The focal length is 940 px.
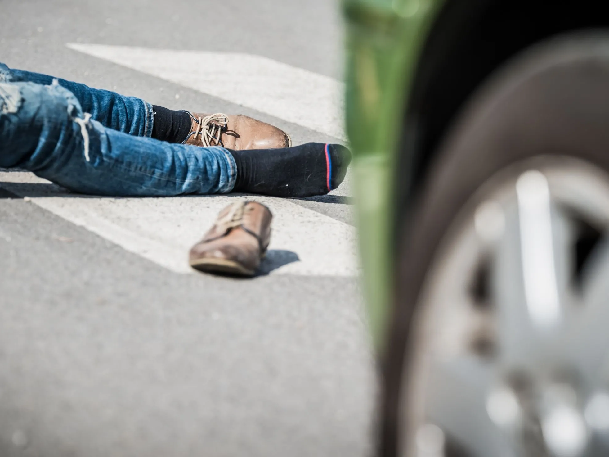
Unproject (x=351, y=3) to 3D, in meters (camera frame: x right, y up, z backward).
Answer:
(0.10, 0.49, -2.06)

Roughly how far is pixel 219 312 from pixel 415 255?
58.1 inches

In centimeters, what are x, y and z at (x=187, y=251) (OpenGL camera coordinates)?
(-47, -9, -376)

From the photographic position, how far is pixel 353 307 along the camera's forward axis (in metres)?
3.35

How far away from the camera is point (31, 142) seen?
3882 millimetres

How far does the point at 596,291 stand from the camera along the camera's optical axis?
145 cm

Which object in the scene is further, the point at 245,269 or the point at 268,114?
the point at 268,114

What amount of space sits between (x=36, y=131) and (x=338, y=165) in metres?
1.41

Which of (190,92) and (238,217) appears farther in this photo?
(190,92)

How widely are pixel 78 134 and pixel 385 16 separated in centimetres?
238

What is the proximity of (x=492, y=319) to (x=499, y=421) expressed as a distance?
0.58 feet

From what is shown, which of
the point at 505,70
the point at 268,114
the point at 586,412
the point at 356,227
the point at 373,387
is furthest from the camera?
the point at 268,114

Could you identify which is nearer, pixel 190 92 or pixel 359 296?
pixel 359 296

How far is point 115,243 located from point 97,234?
4.7 inches

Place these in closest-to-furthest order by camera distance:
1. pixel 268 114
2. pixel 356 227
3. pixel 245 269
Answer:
1. pixel 356 227
2. pixel 245 269
3. pixel 268 114

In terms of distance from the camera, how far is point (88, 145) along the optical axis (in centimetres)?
403

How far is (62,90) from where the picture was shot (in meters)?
4.06

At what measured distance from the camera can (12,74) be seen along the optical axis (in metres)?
4.34

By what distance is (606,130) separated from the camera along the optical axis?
146 cm

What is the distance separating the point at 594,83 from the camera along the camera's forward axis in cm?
149

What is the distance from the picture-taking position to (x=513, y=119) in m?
1.64

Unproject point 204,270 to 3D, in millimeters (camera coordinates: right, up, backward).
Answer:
(-371, -155, -3510)

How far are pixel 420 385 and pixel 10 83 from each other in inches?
107
